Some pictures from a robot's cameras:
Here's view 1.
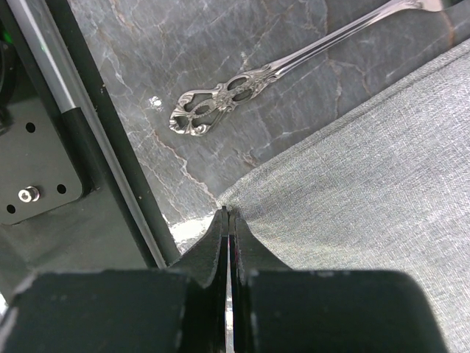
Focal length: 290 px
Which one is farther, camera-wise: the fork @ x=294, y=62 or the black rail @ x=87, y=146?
black rail

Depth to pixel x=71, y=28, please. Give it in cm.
16.6

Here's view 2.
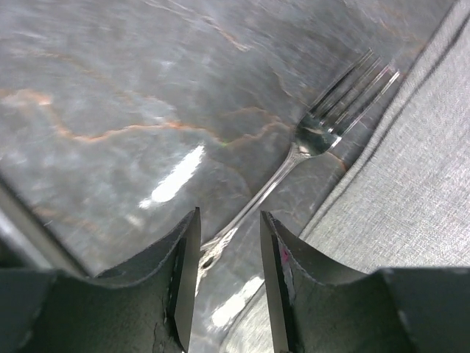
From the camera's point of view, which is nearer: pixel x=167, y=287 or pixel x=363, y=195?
pixel x=167, y=287

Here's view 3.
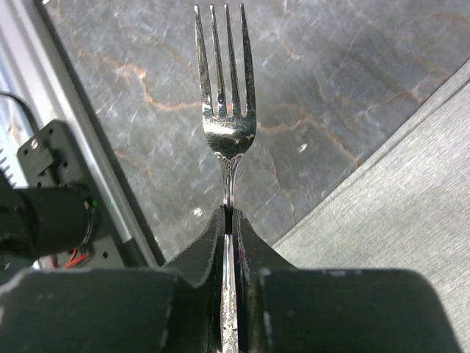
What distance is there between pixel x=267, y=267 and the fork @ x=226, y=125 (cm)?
7.8

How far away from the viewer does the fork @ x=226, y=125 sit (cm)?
13.8

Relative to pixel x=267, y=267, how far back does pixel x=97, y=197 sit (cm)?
19.7

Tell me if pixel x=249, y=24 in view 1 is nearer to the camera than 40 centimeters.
yes

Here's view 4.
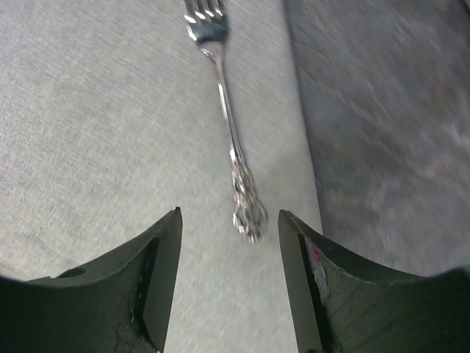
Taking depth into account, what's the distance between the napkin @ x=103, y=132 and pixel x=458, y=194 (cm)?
26.6

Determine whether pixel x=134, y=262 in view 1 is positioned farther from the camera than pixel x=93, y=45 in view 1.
yes

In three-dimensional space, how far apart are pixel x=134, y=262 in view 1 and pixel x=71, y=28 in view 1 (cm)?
15.0

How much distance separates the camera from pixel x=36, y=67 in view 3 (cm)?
31.4

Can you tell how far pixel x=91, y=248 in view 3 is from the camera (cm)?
27.2

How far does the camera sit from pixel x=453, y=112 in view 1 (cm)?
14.9

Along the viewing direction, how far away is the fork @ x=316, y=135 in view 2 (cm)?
18.1

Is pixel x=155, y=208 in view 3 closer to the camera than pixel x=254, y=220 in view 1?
no

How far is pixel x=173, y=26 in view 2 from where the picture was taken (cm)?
18.6

